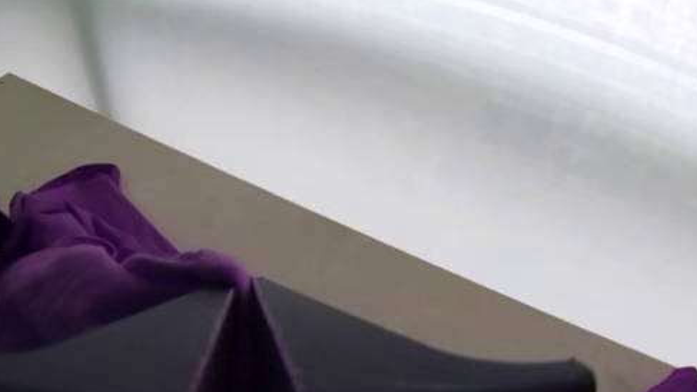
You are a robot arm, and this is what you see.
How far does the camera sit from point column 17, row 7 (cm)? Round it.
63 cm
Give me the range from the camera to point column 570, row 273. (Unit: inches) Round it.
19 in
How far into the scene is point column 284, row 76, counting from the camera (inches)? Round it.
20 in
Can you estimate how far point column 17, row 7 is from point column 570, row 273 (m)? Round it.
0.88 m
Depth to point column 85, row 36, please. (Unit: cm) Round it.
61 cm
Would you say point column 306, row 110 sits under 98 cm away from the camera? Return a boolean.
True
